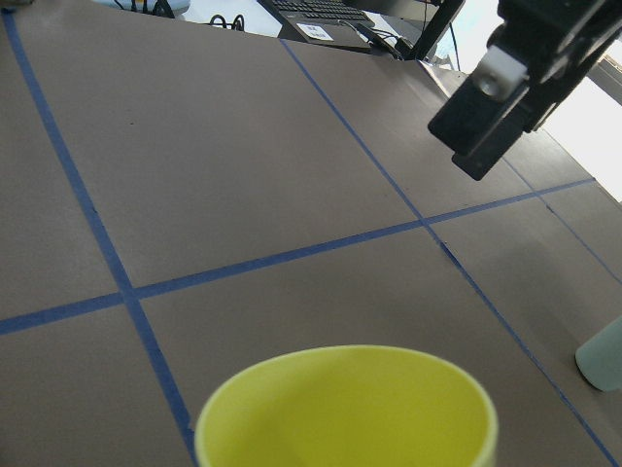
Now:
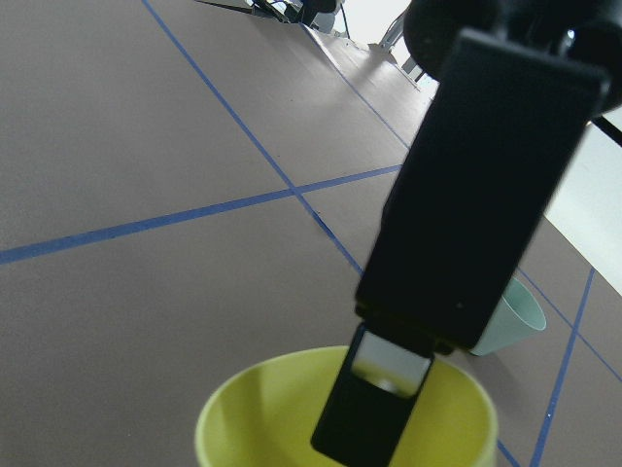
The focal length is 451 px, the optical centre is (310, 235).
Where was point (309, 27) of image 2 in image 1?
[424, 63]
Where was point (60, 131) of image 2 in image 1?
[242, 170]
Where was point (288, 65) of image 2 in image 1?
[408, 101]
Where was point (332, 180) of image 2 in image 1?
[455, 212]
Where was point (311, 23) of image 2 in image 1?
[424, 58]
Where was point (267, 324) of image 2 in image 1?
[410, 343]
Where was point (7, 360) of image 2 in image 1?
[227, 355]
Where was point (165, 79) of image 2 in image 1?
[311, 121]
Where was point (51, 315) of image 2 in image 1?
[251, 322]
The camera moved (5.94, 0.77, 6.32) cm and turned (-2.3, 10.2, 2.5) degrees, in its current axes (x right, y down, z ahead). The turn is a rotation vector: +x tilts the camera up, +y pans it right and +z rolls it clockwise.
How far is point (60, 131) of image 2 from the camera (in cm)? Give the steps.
Match in image 1: (242, 170)
Lens distortion: small
Without the rotation = (242, 170) rotated by (2.3, -10.2, -2.5) degrees = (153, 153)
Shift in x = 153 − 60 = 93 px
Pixels from centre = 153 − 310 = -157 px
Depth = (focal length × move right − pixels from centre × move ahead) / shift = (451 × 5.94 − (-157) × 6.32) / 93 = (2678.94 − (-992.24)) / 93 = 3671.18 / 93 = 39.5 cm
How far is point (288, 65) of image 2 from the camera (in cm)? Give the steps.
Match in image 1: (408, 101)
Lens distortion: small
Without the rotation = (408, 101) rotated by (2.3, -10.2, -2.5) degrees = (321, 82)
Shift in x = 321 − 288 = 33 px
Pixels from centre = 321 − 310 = 11 px
Depth = (focal length × move right − pixels from centre × move ahead) / shift = (451 × 5.94 − 11 × 6.32) / 33 = (2678.94 − 69.52) / 33 = 2609.42 / 33 = 79.1 cm
